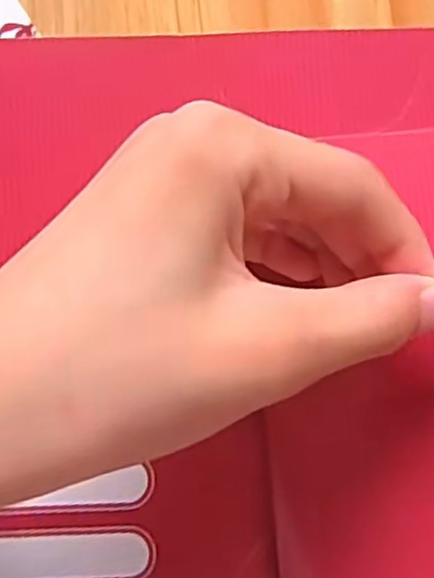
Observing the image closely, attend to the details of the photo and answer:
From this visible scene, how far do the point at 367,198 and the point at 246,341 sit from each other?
44 millimetres

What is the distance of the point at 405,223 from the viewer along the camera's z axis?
0.508ft

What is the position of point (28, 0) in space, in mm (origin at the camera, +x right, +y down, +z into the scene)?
(-58, -88, 201)

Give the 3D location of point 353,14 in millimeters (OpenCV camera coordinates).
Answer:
(42, -84, 200)

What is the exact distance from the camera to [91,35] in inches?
7.94

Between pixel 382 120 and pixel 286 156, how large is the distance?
0.079 metres

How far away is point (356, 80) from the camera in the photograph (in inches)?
7.96

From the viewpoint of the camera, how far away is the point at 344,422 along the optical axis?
7.98 inches

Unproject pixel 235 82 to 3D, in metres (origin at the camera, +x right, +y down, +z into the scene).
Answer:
(0.006, -0.062, 0.201)

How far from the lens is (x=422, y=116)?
0.202 meters

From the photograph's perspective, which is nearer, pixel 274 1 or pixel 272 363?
pixel 272 363

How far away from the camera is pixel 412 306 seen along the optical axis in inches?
5.94

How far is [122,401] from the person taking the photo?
4.77 inches

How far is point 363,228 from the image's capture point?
15.1 cm

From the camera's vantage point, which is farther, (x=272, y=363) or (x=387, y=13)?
(x=387, y=13)

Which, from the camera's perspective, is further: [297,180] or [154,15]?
[154,15]

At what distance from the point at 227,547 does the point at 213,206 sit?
0.115m

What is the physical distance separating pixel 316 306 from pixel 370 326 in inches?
0.47

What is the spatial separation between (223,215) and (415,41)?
109 mm

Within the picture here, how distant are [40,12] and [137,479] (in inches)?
5.53

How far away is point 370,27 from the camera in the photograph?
0.200 m
